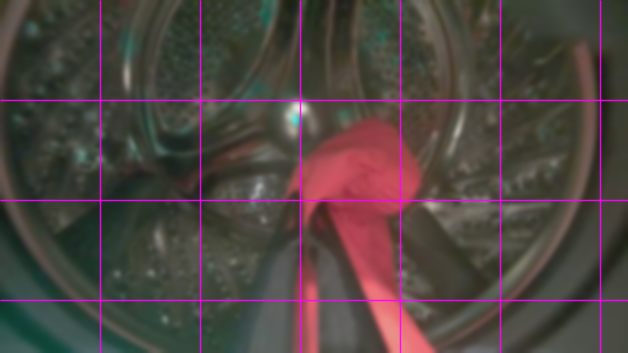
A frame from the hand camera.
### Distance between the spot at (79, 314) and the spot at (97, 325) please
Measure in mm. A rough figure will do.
Around 16 mm.

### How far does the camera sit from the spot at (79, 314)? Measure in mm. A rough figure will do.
Around 150 mm.

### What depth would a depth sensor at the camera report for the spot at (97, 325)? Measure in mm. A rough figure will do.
Around 159 mm.

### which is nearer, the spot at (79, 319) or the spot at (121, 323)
The spot at (79, 319).

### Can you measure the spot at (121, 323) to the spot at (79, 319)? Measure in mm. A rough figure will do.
Around 34 mm.

